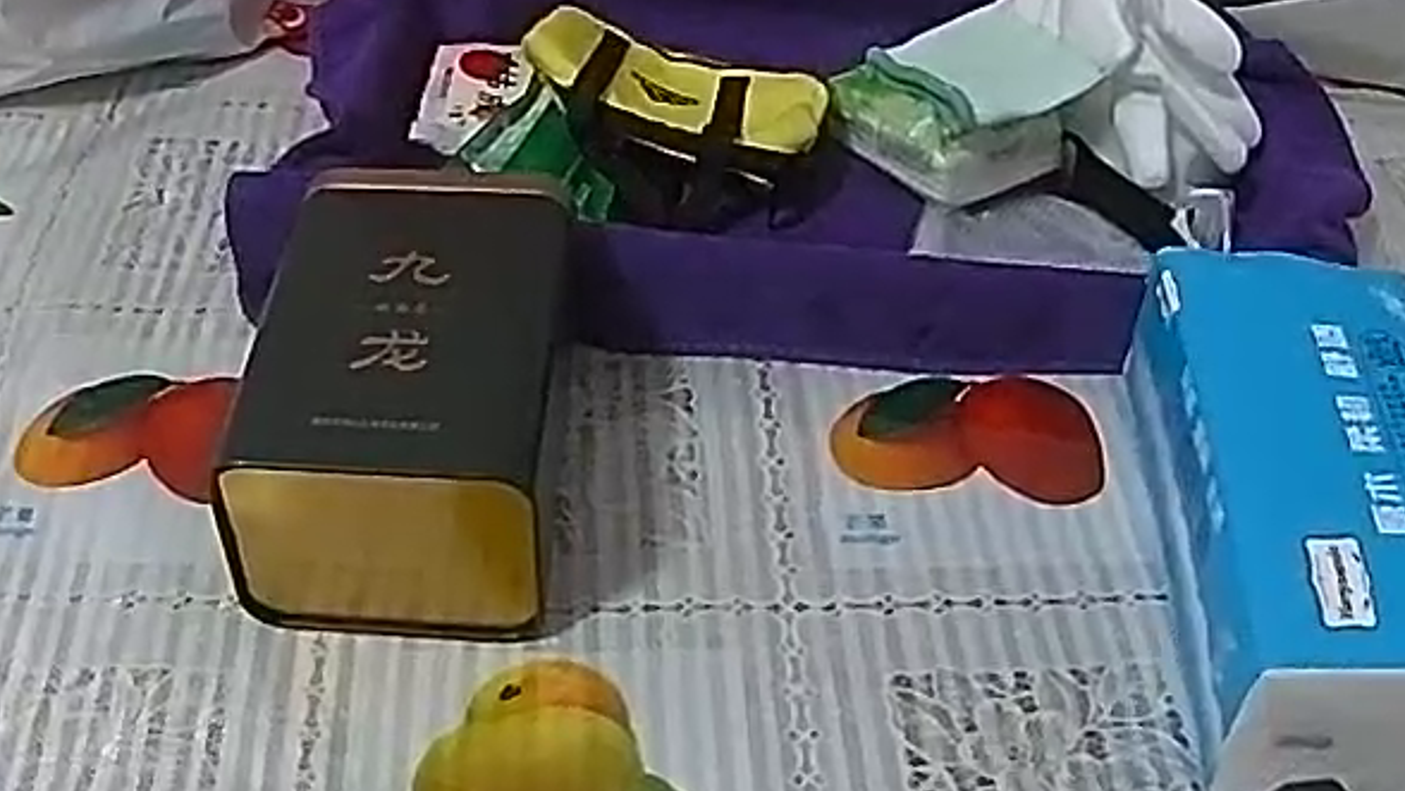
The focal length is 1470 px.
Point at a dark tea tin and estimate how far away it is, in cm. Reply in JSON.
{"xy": [397, 412], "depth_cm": 34.7}
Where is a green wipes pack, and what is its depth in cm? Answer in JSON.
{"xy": [971, 113], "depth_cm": 46.3}
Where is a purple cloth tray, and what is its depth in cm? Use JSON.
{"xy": [792, 292], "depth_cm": 44.1}
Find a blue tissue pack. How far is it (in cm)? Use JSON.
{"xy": [1341, 531], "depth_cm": 32.6}
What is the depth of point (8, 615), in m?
0.38
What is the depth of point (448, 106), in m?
0.54
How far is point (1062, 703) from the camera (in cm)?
36.2
